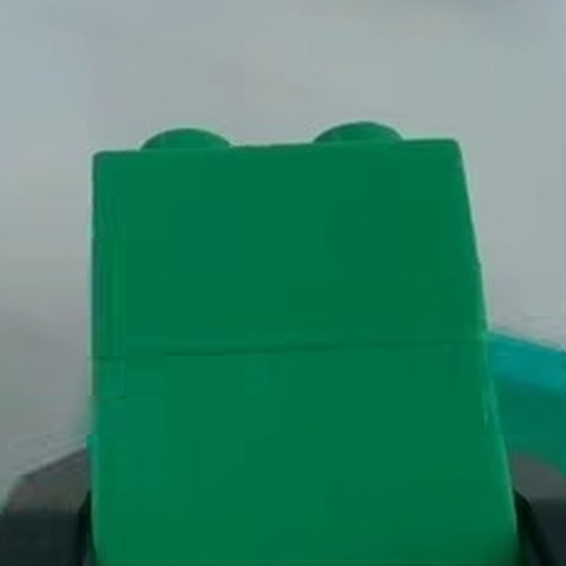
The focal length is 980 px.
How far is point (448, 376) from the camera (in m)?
0.078
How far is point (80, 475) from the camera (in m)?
0.085
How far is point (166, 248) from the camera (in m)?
0.082
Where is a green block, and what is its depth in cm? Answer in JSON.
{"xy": [339, 240], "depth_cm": 8.3}
